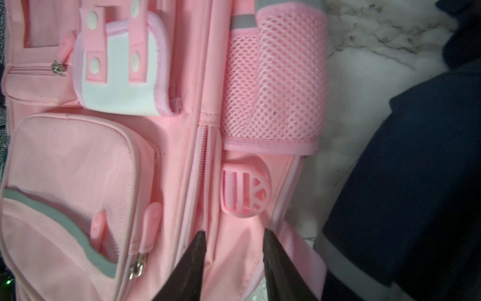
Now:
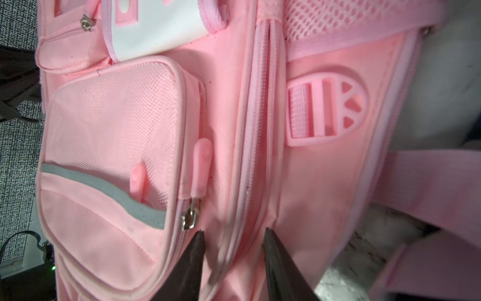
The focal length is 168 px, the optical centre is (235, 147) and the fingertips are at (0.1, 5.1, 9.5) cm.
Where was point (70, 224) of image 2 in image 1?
[32, 254]
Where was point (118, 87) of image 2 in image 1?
[84, 136]
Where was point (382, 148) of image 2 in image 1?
[277, 228]
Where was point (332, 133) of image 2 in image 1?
[247, 211]
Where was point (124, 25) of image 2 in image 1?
[94, 83]
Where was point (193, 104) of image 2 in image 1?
[146, 174]
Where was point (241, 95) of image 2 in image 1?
[184, 176]
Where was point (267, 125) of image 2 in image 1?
[203, 200]
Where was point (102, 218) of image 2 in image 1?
[64, 254]
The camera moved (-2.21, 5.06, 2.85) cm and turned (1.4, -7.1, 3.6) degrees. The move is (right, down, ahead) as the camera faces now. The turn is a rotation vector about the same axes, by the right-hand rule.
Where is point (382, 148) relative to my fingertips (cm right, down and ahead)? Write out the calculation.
Match in image 1: (277, 228)
Lens distortion: small, but non-square pixels can throw off triangulation
Depth: about 7.5 cm
Right of the camera = (x - centre x) * depth / focal length = (382 - 235) * 7.5 / 168 = 6.6 cm
Down from the camera = (y - centre y) * depth / focal length = (148 - 147) * 7.5 / 168 = 0.0 cm
From the fingertips = (right, down, depth) - fingertips = (6.6, 0.0, 7.5) - (0.1, 5.1, 9.5) = (6.5, -5.1, -2.0) cm
Would closing now pinch that exact spot? no
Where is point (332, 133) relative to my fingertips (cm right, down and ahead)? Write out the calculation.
Match in image 1: (247, 211)
Lens distortion: small, but non-square pixels can throw off triangulation
Depth: about 8.4 cm
Right of the camera = (x - centre x) * depth / focal length = (332 - 235) * 8.4 / 168 = 4.9 cm
Down from the camera = (y - centre y) * depth / focal length = (133 - 147) * 8.4 / 168 = -0.7 cm
From the fingertips = (right, down, depth) - fingertips = (4.9, -0.7, 8.4) - (0.1, 5.1, 9.5) = (4.8, -5.8, -1.1) cm
Would closing now pinch that exact spot? no
